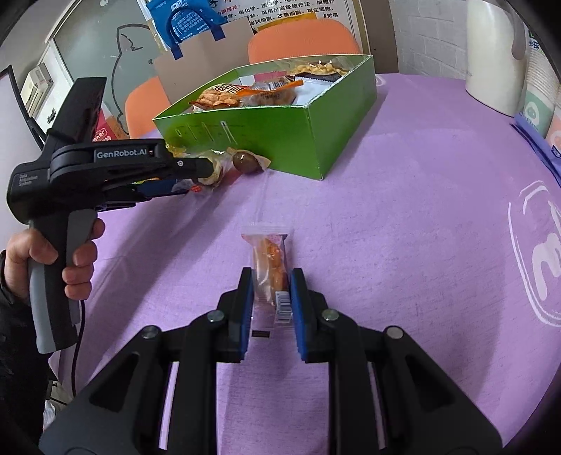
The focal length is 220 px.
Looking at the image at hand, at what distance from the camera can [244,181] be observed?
8.13 inches

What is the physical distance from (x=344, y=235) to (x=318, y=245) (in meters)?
0.019

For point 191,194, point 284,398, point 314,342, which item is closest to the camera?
point 314,342

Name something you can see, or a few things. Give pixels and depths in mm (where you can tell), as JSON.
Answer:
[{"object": "purple tablecloth", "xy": [403, 227], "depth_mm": 127}, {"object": "clear snack packet", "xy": [269, 262]}]

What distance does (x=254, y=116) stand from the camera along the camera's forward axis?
15.9 cm

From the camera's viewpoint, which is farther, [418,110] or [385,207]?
[418,110]

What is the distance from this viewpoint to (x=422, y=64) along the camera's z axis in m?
0.471

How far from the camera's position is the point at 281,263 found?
0.397 feet

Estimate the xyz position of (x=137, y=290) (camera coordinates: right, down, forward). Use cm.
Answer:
(-12.1, 6.4, 16.1)

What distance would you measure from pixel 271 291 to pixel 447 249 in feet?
0.386

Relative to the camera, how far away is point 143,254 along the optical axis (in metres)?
0.187

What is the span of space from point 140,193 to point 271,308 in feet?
0.556

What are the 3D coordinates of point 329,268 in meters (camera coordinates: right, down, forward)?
(0.036, 0.030, 0.128)

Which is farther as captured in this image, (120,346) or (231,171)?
(231,171)

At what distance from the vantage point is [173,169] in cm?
15.3

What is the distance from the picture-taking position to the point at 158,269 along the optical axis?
169 mm

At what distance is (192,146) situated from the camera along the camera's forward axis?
0.882 ft

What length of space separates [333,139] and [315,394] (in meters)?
0.186
